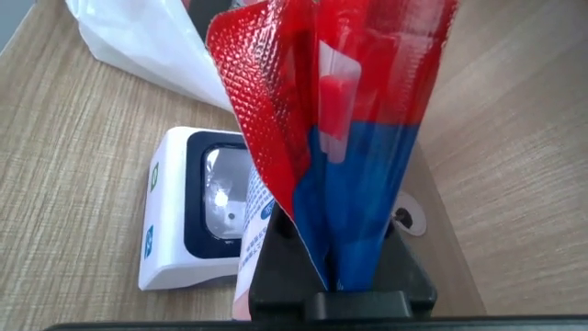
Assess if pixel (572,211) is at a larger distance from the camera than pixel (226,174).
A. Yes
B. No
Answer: A
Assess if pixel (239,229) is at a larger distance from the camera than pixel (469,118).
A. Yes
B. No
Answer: B
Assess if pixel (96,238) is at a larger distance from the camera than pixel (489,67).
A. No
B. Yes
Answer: A
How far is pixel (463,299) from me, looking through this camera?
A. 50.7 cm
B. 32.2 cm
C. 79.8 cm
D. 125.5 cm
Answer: B
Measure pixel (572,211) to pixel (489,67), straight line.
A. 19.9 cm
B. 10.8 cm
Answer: A
